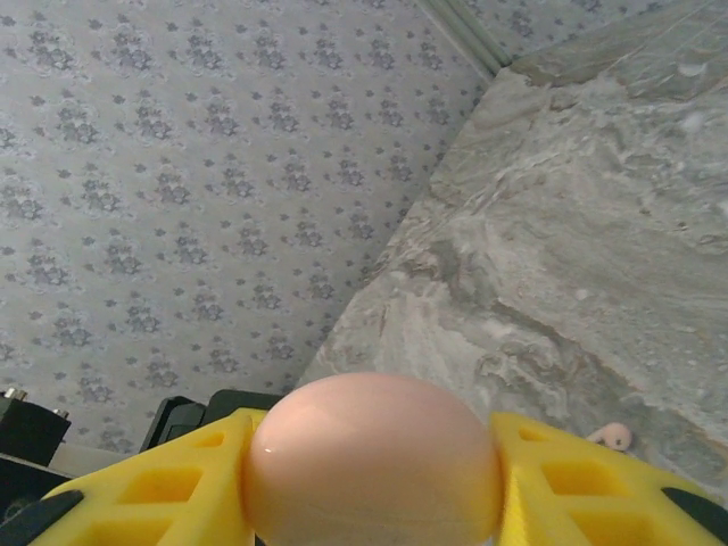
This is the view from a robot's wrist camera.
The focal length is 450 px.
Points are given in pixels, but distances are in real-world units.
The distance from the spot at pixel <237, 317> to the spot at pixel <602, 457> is 64 centimeters.
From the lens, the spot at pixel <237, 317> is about 67 centimeters away.
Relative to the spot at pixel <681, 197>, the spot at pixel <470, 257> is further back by 17 centimeters.
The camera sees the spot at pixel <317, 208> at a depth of 69 centimeters.
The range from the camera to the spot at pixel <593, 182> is 42 centimeters.
